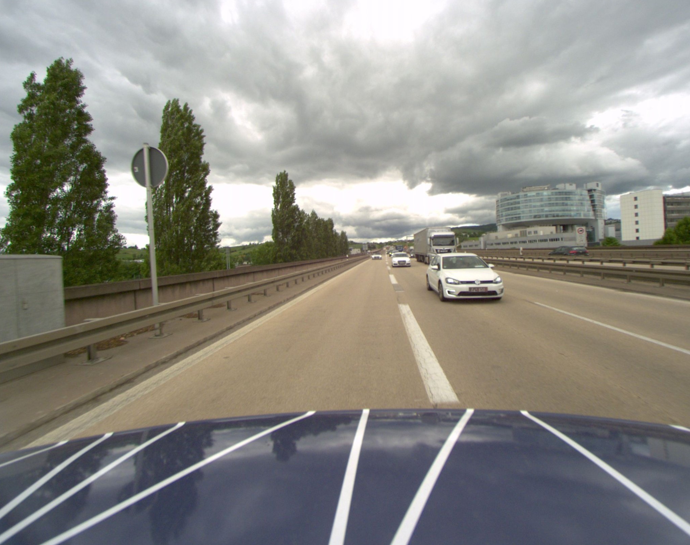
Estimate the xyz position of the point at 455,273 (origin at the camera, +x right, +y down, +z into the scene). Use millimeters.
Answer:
(3958, 10, 10625)

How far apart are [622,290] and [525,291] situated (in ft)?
10.2

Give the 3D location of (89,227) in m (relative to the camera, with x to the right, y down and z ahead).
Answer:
(-12.88, -2.33, 16.62)

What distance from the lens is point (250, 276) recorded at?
12.4 m

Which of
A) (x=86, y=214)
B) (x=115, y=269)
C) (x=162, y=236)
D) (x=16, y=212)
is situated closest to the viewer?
(x=16, y=212)

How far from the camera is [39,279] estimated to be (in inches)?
175

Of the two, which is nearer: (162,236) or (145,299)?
(145,299)

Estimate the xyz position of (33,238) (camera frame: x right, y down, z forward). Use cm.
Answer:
(-1375, -155, 1472)

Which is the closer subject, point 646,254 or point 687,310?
point 687,310

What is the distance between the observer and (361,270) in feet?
89.9

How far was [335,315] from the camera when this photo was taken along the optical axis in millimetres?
8460

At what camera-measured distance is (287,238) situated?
5733 centimetres

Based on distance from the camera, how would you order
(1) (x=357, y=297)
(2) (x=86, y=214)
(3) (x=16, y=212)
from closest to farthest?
1. (1) (x=357, y=297)
2. (3) (x=16, y=212)
3. (2) (x=86, y=214)

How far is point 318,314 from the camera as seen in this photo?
8671 millimetres

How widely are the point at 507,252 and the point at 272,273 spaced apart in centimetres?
5382

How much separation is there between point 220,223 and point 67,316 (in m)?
22.8

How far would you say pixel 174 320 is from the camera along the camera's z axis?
6.02 metres

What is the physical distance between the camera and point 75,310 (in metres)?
5.58

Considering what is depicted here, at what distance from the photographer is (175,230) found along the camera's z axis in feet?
79.4

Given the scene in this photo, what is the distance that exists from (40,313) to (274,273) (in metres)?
10.6

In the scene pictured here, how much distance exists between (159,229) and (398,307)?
23709 millimetres

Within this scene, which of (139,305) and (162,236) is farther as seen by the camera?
(162,236)

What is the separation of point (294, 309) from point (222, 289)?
2563mm
